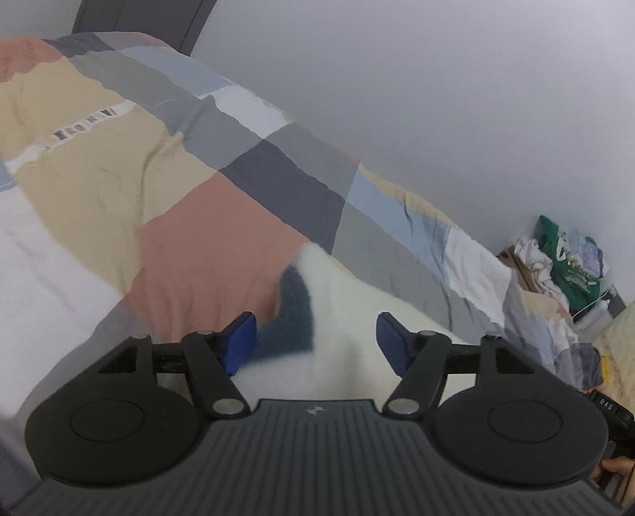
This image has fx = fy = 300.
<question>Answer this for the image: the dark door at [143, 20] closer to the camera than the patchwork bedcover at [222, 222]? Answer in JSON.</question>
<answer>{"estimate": false}</answer>
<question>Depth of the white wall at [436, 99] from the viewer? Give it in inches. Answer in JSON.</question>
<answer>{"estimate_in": 36.1}</answer>
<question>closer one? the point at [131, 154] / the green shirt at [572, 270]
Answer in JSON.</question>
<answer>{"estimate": "point at [131, 154]"}</answer>
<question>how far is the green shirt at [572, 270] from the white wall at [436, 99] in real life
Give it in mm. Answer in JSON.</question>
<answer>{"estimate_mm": 882}</answer>
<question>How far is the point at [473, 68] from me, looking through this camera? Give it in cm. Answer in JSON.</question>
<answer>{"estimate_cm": 80.7}</answer>
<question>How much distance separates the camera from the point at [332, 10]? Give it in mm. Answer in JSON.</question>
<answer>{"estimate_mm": 796}</answer>
